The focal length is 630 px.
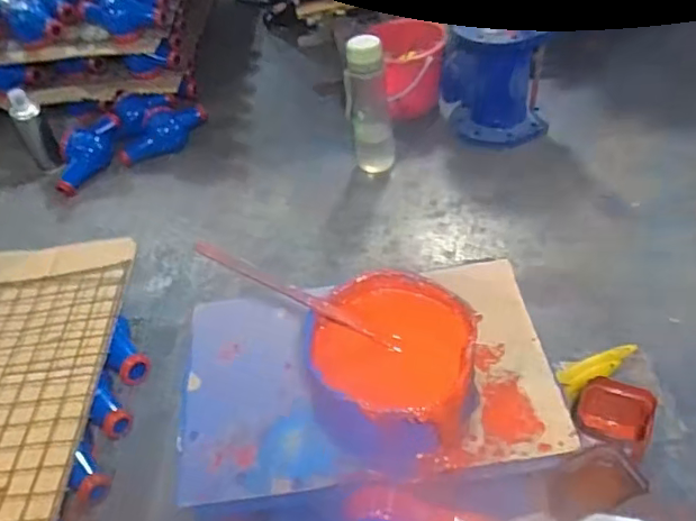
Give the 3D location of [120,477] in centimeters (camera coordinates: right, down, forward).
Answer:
(-32.1, 30.7, 89.6)

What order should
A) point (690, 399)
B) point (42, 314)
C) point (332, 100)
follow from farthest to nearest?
point (332, 100) → point (42, 314) → point (690, 399)

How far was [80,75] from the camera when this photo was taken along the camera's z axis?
1432 mm

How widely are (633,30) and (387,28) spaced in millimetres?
602

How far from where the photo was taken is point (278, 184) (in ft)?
4.357

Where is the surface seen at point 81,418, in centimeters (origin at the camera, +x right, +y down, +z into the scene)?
(-35.4, 21.0, 84.6)

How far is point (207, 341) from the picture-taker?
2.347 feet

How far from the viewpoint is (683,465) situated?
0.818m

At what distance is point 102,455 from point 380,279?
1.757 ft

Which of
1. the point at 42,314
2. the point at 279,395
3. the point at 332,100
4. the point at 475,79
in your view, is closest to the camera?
the point at 279,395

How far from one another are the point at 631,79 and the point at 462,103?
1.375 feet

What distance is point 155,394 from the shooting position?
98.5 centimetres

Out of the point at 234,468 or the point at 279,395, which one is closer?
the point at 234,468

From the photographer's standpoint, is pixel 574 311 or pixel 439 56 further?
pixel 439 56

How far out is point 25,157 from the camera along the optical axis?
5.074 ft

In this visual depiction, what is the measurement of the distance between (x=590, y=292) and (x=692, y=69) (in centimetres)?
69.7

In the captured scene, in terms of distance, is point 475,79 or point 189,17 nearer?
point 475,79

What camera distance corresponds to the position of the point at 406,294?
64.6 centimetres

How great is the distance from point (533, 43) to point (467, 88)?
0.156 metres

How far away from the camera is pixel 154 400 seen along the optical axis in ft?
3.213

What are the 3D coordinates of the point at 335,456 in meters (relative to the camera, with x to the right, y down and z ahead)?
(-0.012, 0.190, 0.610)

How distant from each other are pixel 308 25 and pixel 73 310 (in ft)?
3.396

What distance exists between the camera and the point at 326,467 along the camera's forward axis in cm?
60.1
